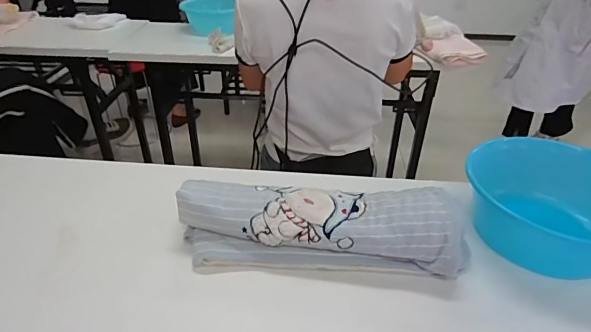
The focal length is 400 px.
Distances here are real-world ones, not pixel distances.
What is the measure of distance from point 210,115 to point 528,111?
1929mm

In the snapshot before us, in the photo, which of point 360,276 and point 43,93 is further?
point 43,93

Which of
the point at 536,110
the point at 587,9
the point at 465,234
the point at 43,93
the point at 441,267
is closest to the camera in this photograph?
the point at 441,267

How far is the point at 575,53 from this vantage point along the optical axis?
6.614 feet

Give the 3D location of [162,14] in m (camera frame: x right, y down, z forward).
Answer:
(-0.679, -0.771, 2.055)

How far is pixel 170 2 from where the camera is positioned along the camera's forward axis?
7.004 ft

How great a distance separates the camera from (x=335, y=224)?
1.719 ft

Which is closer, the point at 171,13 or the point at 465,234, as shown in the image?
the point at 465,234

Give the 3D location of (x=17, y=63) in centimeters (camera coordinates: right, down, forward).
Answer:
(-97.0, -35.7, 139.7)

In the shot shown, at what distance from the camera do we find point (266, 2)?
0.823m

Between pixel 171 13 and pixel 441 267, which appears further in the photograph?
pixel 171 13

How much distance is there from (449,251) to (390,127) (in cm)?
140.6

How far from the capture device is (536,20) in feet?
6.646

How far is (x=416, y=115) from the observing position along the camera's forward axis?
1498mm

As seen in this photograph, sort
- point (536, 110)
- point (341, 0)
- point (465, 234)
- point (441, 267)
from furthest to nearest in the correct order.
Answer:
1. point (536, 110)
2. point (341, 0)
3. point (465, 234)
4. point (441, 267)

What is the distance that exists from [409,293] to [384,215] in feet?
0.393

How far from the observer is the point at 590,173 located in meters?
0.603

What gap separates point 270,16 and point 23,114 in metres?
1.013

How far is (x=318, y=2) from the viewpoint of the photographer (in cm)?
79.9

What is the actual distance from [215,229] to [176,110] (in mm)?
2005

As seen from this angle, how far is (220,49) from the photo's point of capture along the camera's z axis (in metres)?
1.332

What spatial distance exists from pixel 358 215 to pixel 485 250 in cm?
20.0

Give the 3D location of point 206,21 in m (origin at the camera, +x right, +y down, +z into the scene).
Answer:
(-0.332, -0.534, 1.494)
